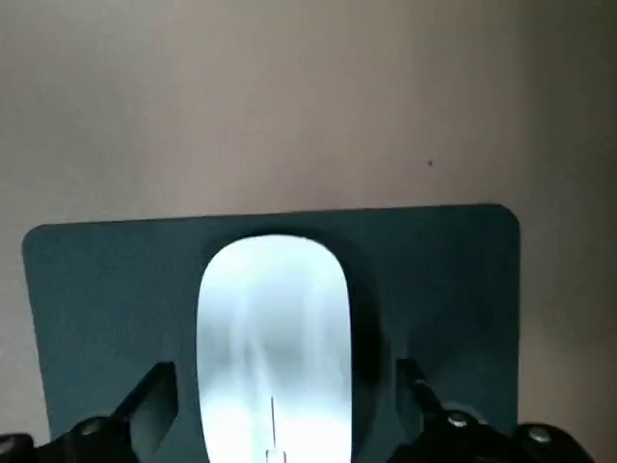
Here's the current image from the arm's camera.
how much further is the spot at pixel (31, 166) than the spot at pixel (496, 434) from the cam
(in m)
Approx. 0.058 m.
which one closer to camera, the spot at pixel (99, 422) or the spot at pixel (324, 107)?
The spot at pixel (99, 422).
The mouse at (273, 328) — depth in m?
Approx. 0.140 m.
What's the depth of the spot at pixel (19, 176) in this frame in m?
Approx. 0.160 m.
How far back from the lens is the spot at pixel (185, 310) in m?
Approx. 0.161 m.
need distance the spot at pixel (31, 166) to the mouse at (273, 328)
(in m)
Approx. 0.126 m.
